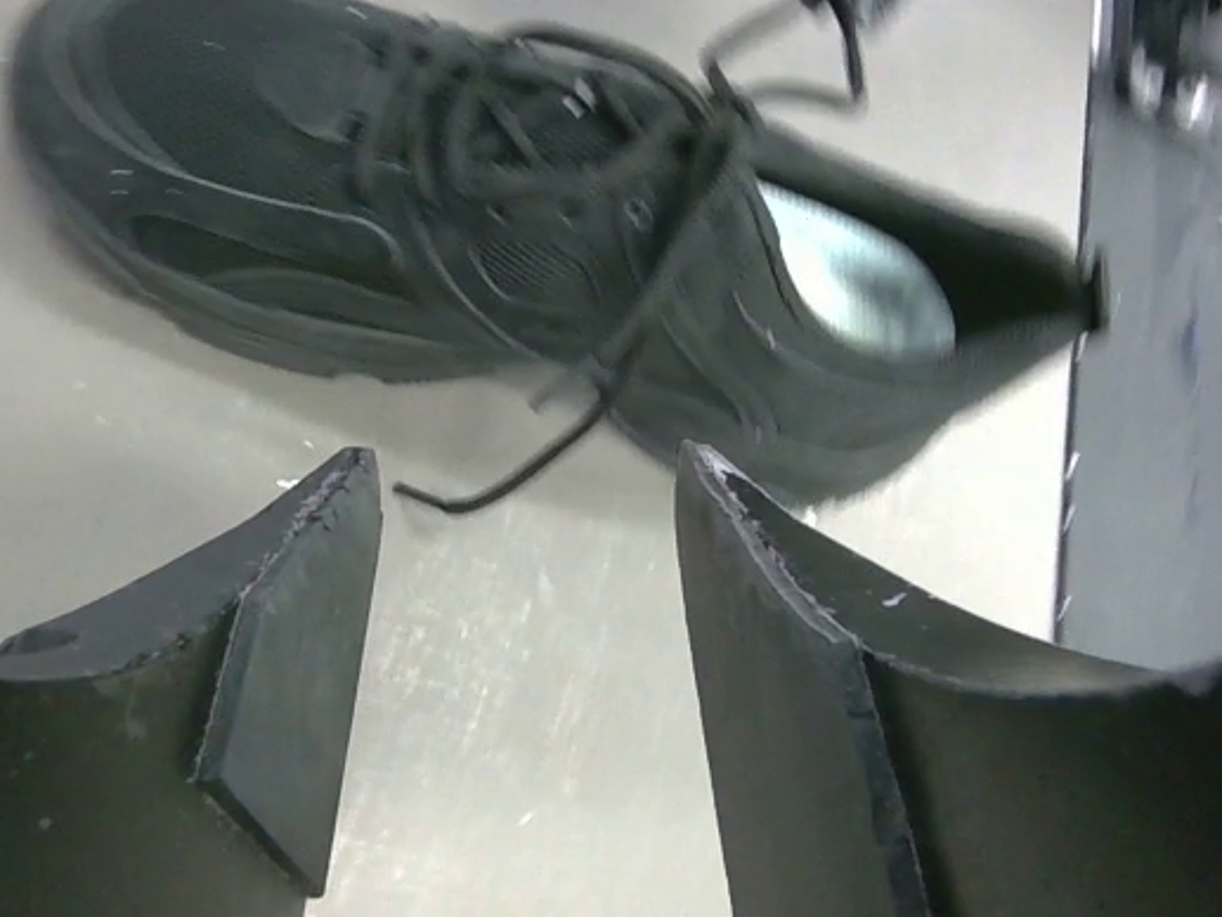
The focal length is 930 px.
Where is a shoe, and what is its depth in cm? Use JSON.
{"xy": [346, 185], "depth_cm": 20.6}
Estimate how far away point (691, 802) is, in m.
0.28
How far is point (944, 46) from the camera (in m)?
0.40
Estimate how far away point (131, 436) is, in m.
0.25
